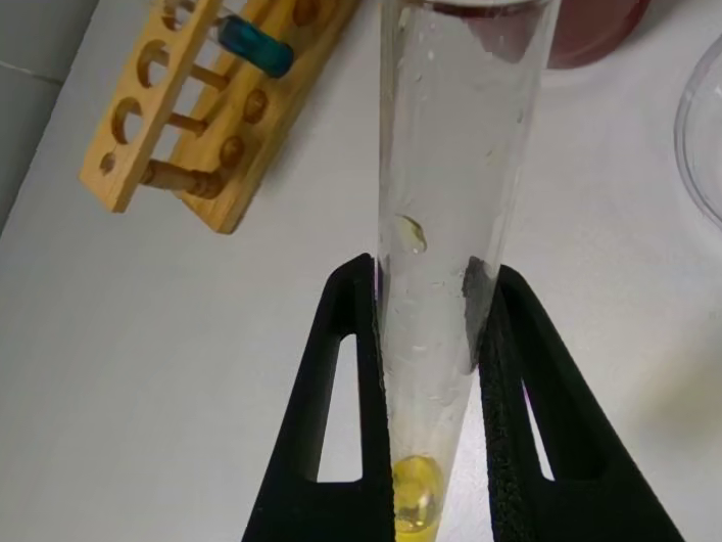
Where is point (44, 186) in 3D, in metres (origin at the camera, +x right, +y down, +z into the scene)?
(-0.247, -0.065, 0.520)

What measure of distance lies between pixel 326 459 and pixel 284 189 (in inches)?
6.02

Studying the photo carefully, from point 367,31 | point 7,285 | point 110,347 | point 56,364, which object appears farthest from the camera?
point 7,285

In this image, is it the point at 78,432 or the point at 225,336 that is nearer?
the point at 225,336

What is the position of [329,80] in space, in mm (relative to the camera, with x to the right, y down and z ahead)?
(-17, -104, 368)

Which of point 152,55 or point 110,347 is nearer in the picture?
point 152,55

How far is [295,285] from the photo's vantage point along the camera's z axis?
37.2 centimetres

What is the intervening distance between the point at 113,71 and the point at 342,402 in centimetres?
29.8

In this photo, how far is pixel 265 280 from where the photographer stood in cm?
38.6

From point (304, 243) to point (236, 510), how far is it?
16.4 cm

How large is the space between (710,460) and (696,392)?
2.7cm

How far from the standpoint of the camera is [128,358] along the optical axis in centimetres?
45.1

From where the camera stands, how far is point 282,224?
0.38m

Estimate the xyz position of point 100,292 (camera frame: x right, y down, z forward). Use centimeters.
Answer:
(-18.6, 1.6, 47.3)

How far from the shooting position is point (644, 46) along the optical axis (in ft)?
0.91

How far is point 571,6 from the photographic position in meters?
0.24

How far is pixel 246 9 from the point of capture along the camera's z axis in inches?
15.20

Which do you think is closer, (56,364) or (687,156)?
(687,156)

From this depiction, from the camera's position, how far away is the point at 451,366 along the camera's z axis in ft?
0.41

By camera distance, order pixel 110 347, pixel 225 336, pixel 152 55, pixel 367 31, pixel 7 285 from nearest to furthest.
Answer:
pixel 152 55
pixel 367 31
pixel 225 336
pixel 110 347
pixel 7 285

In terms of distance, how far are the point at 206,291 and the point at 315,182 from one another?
10.3cm

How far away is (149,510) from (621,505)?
0.41 metres

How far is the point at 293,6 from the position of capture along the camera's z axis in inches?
14.46
